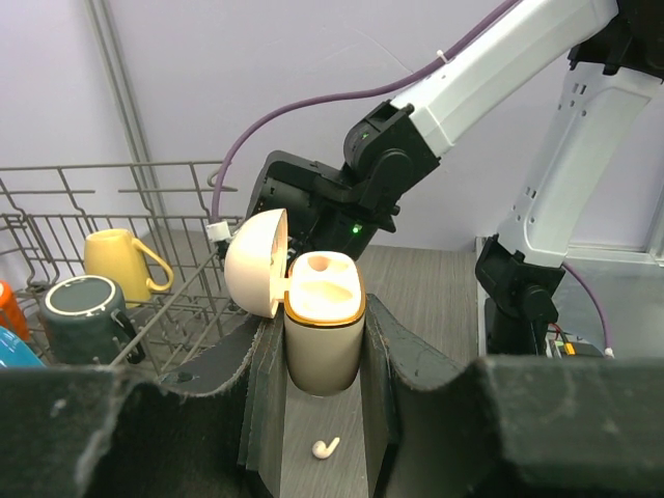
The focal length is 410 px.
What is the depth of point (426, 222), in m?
0.81
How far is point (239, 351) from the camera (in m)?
0.09
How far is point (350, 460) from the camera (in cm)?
40.5
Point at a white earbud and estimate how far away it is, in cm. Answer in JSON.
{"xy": [322, 450], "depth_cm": 40.5}
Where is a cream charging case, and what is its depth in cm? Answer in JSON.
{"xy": [322, 293], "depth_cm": 11.5}
